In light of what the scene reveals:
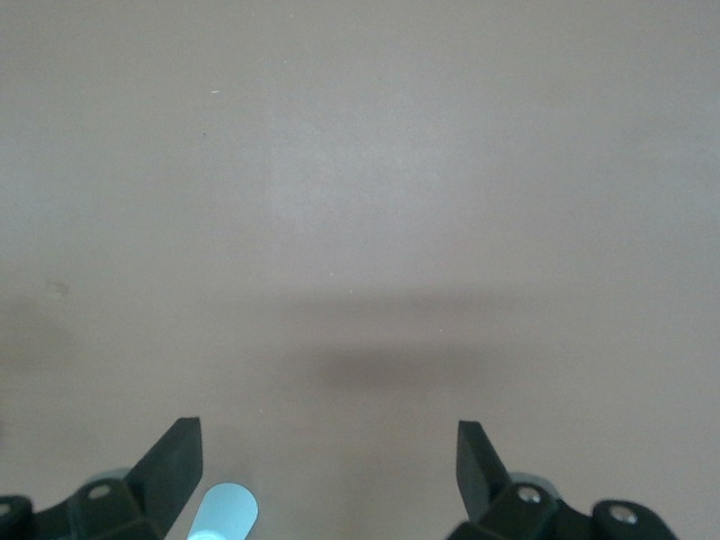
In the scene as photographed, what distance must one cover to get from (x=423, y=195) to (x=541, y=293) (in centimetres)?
19.2

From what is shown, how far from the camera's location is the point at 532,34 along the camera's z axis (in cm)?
50.7

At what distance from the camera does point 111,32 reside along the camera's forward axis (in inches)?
20.28

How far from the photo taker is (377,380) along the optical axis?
1.836ft

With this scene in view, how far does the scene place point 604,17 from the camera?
1.652ft

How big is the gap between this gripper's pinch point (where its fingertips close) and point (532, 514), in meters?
0.083

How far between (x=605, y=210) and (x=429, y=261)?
8.83 inches

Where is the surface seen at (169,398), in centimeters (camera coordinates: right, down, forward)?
(-25.4, 16.7, 56.7)

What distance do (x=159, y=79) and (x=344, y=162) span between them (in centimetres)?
24.5

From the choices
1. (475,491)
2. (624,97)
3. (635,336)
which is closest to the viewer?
(475,491)

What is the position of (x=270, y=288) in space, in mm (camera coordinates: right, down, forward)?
(-116, 21, 548)

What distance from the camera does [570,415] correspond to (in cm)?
56.1

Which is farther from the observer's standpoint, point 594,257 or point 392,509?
point 392,509

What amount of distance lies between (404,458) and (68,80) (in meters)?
0.633

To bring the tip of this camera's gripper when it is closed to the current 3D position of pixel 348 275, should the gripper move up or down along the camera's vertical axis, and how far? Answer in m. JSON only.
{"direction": "up", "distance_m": 0.056}

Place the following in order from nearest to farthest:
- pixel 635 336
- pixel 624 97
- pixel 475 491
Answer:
pixel 475 491 < pixel 624 97 < pixel 635 336

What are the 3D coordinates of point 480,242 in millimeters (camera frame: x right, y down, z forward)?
(146, -36, 537)

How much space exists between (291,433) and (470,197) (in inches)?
14.94

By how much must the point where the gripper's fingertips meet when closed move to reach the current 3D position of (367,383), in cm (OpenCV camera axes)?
(1.7, 8.3, 39.6)

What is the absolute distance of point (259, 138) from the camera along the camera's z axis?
1.730ft

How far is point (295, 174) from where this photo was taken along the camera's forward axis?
1.743ft

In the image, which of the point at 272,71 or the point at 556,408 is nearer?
the point at 272,71

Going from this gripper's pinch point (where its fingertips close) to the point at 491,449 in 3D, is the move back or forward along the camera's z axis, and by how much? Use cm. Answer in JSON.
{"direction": "back", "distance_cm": 3.8}

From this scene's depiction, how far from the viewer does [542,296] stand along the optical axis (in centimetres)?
54.3

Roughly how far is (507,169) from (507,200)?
38 mm

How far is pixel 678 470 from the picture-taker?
567 millimetres
